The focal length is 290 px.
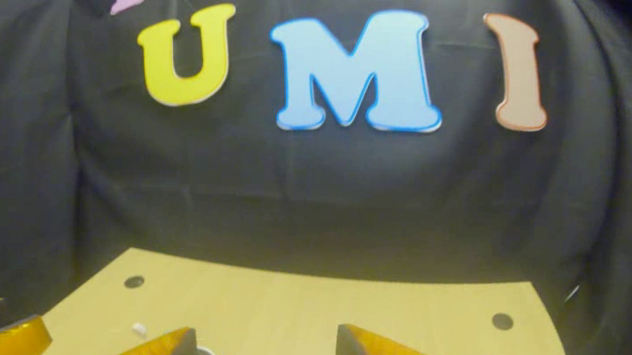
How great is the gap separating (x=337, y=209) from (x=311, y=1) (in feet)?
1.719

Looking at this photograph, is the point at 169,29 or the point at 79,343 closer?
the point at 79,343

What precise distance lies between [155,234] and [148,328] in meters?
0.406

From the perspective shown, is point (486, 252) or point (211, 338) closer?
point (211, 338)

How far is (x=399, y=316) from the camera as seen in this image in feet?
1.646

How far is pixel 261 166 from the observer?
2.076ft

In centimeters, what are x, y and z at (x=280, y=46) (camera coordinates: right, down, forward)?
(-6.1, -31.8, 54.6)

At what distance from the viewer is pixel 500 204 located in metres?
0.542

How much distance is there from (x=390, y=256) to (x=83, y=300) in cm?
77.1

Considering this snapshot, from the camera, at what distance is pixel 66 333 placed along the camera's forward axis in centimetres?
34.4

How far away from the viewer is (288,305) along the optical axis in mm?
541

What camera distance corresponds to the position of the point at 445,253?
597 millimetres

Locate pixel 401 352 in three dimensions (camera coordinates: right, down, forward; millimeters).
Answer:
(44, 88, 104)

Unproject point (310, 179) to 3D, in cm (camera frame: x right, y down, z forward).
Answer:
(-1.2, 0.5, 60.8)

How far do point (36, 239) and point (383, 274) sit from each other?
1.099 m

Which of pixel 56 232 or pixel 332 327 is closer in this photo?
pixel 332 327

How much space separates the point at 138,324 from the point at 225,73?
25.65 inches

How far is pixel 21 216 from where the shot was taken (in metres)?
0.537

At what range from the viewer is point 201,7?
1.772 ft

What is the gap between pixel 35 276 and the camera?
0.552 metres

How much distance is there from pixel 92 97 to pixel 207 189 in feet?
1.750
